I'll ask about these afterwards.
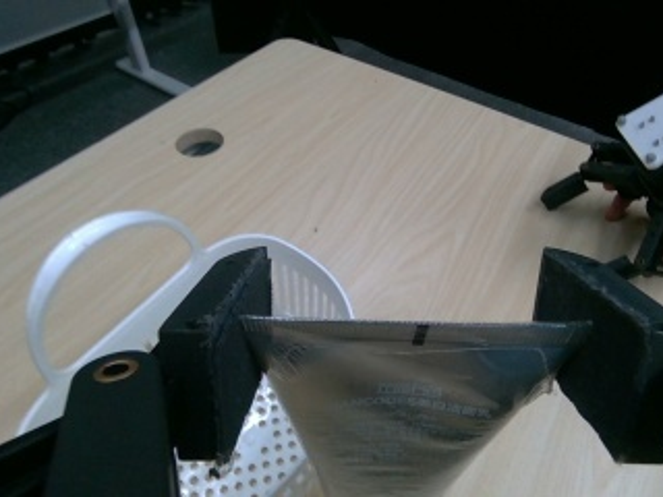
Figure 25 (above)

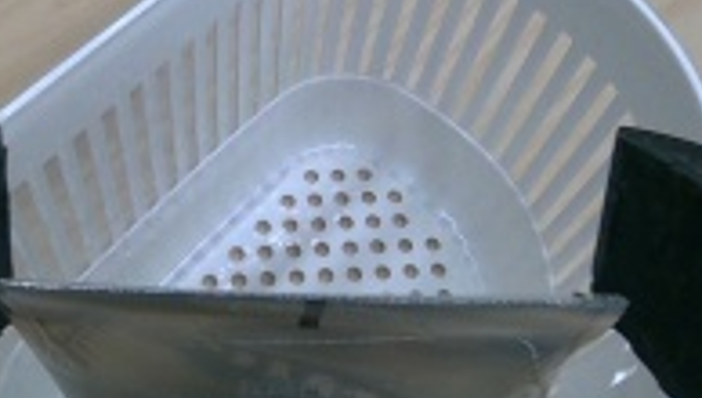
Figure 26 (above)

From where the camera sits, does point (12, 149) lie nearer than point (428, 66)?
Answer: Yes
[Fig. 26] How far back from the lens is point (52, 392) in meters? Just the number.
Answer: 0.198
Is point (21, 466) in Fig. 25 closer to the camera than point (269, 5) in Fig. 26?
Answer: Yes
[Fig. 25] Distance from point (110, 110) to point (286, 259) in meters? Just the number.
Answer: 1.681
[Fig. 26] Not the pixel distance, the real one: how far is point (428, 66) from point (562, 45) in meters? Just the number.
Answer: 0.043
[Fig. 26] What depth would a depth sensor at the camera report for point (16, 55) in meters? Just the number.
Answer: 0.263
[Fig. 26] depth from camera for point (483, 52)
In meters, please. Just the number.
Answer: 0.209
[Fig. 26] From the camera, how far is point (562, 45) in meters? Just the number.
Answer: 0.188
